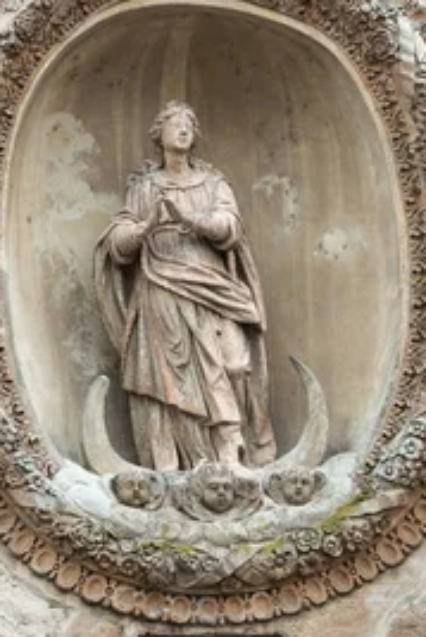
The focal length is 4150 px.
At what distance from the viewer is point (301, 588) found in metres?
20.2

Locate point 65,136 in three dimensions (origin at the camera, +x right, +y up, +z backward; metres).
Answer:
(-0.75, 0.92, -21.03)

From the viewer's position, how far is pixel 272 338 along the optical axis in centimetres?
2094

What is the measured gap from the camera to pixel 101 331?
68.3 ft

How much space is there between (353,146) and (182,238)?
1.09 m

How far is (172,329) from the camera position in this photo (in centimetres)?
2042

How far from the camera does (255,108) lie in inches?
837

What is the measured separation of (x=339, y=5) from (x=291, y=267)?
1.37 meters

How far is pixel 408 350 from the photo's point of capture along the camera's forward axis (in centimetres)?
2055

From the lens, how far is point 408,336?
67.5ft

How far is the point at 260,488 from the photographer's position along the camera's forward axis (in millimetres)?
20257

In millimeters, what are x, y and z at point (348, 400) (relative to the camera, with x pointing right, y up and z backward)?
(681, -412, -20812)

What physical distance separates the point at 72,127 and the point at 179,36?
71 cm

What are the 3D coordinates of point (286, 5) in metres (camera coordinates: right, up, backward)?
(0.37, 1.56, -20.76)

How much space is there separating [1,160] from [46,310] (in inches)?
32.5

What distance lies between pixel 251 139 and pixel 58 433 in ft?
6.28

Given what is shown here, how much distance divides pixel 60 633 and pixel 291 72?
3.23m

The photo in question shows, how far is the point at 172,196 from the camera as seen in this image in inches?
812
